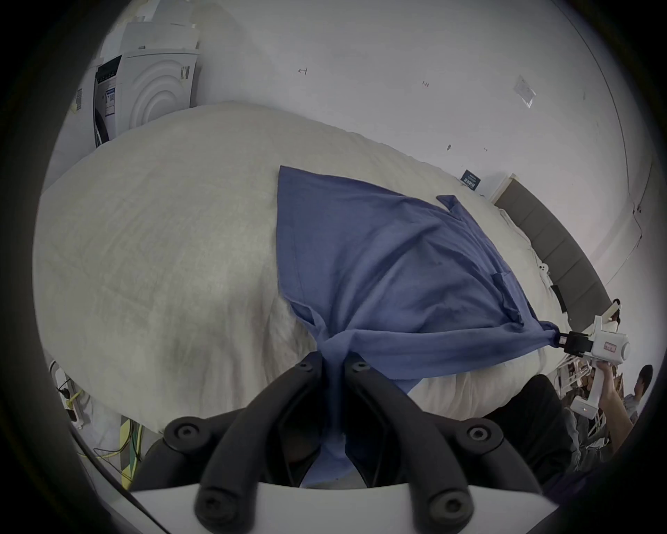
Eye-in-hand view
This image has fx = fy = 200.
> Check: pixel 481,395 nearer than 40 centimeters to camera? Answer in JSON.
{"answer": true}
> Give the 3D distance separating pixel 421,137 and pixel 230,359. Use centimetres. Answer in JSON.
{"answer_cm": 135.7}
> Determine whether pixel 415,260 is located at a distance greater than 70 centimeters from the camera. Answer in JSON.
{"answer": false}
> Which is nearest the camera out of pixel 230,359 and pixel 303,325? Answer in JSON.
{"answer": "pixel 230,359"}
